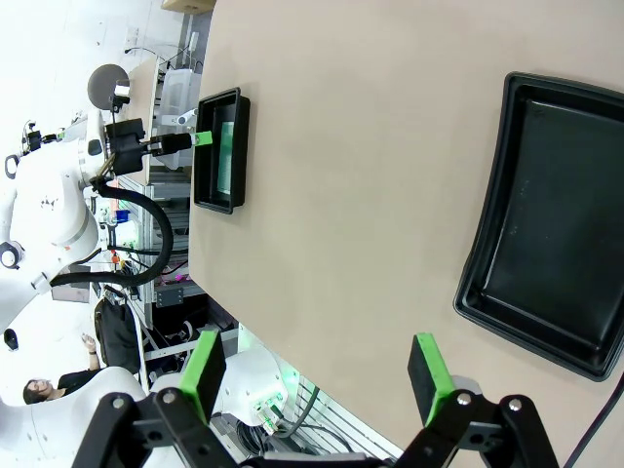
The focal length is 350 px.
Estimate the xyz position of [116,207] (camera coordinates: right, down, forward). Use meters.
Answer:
(-1.218, -0.226, 1.935)

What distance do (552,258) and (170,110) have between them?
6.357 ft

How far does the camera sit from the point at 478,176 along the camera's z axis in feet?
0.864

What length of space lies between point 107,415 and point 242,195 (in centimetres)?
46.1

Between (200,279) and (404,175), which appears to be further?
(200,279)

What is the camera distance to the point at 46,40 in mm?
1906

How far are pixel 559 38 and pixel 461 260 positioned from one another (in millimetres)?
210

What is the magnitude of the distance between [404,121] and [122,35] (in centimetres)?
319.2

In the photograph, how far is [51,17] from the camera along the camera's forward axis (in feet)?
6.100

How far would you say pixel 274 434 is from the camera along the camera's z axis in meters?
0.684

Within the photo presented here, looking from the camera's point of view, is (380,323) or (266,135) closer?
(380,323)

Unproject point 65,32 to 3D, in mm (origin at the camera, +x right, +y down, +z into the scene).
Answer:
(-2073, -1777, 2006)

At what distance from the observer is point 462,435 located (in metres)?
0.075

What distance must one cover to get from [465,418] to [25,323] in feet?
10.752

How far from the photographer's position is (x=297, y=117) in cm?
42.1

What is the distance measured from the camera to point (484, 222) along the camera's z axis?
0.232m

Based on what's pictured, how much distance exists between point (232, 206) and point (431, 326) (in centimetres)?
33.1

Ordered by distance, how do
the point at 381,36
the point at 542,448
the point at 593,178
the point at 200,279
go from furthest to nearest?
1. the point at 200,279
2. the point at 381,36
3. the point at 593,178
4. the point at 542,448

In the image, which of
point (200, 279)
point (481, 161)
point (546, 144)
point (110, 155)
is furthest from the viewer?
point (200, 279)

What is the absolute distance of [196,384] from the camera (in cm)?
9.8

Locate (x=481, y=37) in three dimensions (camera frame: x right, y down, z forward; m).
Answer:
(0.146, -0.177, 0.238)

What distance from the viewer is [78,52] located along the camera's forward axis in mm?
2149

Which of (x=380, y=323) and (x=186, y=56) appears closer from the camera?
(x=380, y=323)
